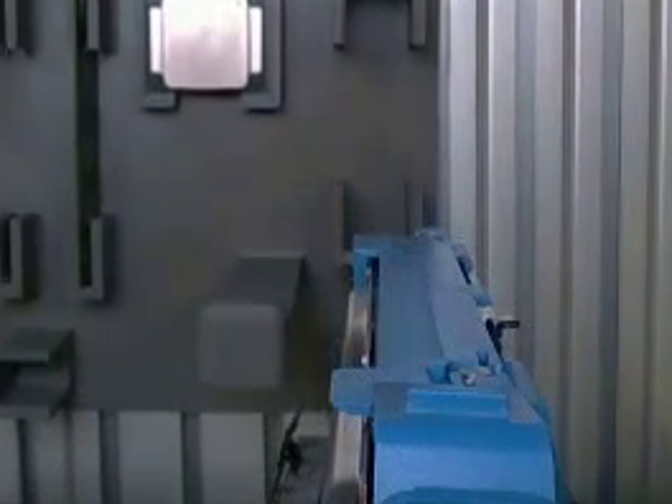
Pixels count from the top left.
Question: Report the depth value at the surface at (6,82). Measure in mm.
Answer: About 449 mm from the camera.

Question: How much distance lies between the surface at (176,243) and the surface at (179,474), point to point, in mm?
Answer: roughly 111 mm

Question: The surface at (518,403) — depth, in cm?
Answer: The depth is 12.2 cm.

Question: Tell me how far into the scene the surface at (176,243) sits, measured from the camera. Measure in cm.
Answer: Approximately 46.0 cm.

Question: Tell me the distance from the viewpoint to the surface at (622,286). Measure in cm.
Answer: Close to 47.0 cm.

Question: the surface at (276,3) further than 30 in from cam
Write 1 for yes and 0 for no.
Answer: 0

